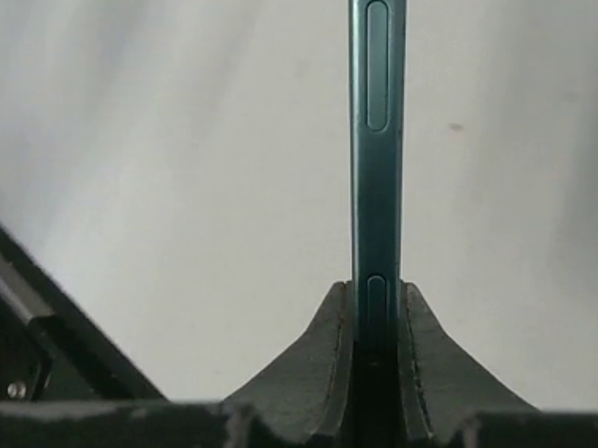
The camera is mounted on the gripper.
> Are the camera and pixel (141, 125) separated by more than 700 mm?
No.
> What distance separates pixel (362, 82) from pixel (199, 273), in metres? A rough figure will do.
Approx. 0.32 m.
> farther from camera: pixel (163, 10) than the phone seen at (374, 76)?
Yes.
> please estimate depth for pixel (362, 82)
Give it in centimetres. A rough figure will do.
Approx. 9 cm.
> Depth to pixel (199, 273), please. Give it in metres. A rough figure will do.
Approx. 0.40 m.
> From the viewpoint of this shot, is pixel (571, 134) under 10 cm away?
No.
